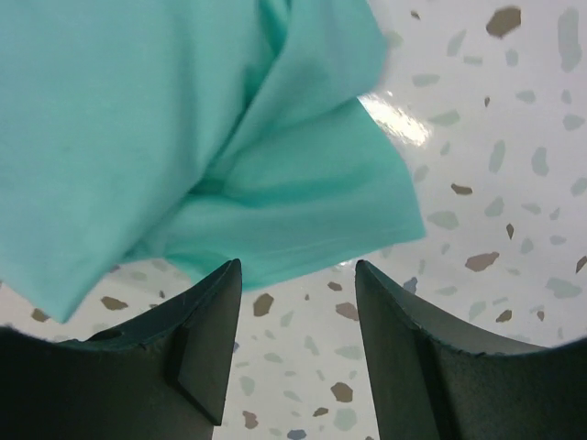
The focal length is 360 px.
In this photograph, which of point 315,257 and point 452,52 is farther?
point 315,257

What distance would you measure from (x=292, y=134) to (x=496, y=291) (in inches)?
7.00

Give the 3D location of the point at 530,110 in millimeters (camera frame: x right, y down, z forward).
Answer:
(137, -69, 212)

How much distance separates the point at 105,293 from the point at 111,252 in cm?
9.4

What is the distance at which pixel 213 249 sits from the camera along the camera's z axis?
0.770 ft

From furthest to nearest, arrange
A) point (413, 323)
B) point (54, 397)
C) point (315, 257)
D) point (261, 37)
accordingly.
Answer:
point (315, 257) > point (261, 37) > point (413, 323) > point (54, 397)

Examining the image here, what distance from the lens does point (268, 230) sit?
0.24 m

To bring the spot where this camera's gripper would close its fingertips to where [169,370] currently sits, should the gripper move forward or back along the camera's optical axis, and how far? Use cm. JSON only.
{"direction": "back", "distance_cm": 8.1}

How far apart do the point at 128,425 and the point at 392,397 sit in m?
0.06

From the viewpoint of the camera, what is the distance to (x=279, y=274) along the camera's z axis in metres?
0.25

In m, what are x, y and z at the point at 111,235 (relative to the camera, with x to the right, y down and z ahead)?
(-0.098, 0.005, 0.185)

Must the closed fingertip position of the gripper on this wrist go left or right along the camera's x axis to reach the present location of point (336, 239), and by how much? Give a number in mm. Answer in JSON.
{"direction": "right", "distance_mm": 25}

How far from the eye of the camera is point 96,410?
1.97 inches

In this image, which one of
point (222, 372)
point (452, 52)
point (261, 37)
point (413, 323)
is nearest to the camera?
point (413, 323)

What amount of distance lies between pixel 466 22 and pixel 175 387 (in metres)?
0.23

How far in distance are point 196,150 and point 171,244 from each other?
0.211ft

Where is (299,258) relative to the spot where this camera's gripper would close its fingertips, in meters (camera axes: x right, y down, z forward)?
(0.000, 0.004, 0.096)

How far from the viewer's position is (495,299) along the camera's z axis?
0.25 m

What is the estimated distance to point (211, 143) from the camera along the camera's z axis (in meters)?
0.20

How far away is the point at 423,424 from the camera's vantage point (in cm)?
7.2

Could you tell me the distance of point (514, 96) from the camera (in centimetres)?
21.0

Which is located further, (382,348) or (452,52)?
(452,52)

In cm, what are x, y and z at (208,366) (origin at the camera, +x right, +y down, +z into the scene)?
(-2.5, 3.7, 9.6)

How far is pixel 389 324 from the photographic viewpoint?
0.300 ft

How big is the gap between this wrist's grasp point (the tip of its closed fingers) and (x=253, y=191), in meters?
0.10

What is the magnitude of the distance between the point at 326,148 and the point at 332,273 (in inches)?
3.37
